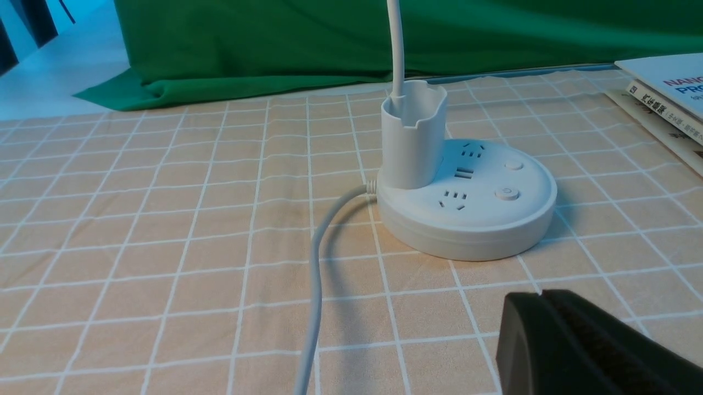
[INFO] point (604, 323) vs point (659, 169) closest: point (604, 323)
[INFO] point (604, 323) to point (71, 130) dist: 22.9 in
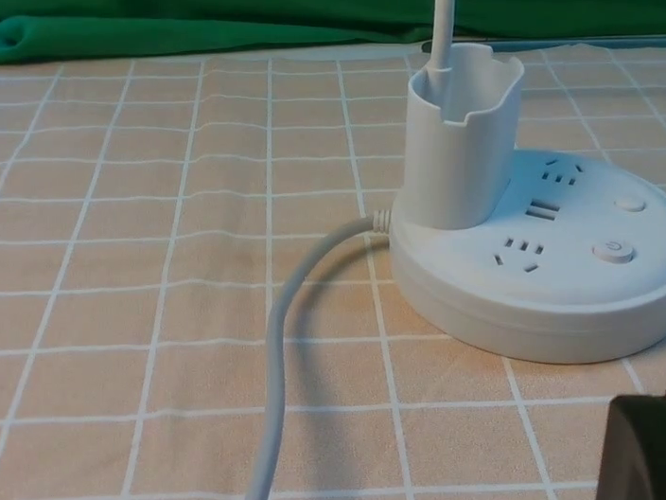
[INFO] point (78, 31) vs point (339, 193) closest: point (339, 193)
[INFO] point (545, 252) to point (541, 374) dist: 2.0 in
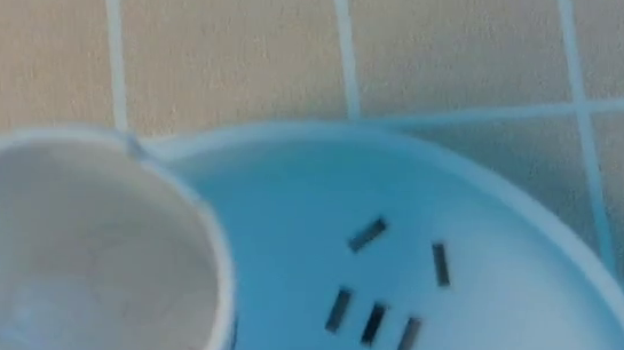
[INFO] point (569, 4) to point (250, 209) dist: 3.5 in
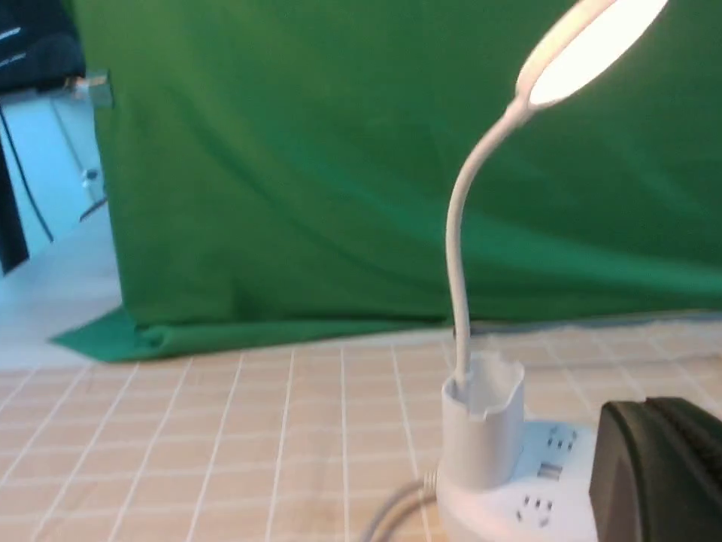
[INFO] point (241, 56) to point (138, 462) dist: 13.1 in
